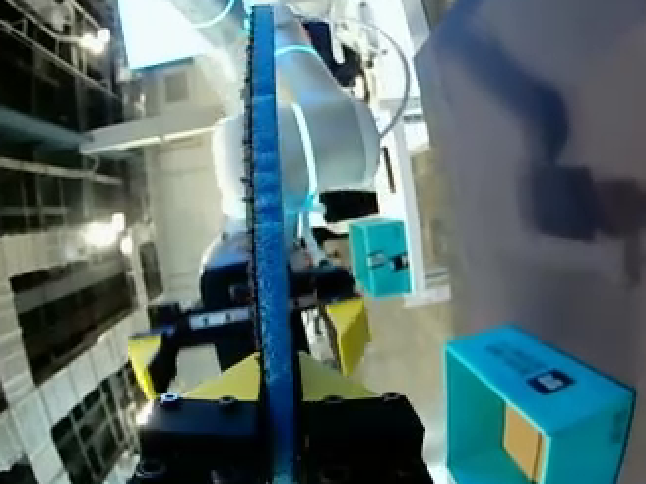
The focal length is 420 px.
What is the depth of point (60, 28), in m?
6.550
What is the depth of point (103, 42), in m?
7.832
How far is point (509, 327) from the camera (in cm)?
66.6
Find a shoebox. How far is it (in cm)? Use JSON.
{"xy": [379, 244], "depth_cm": 156.2}
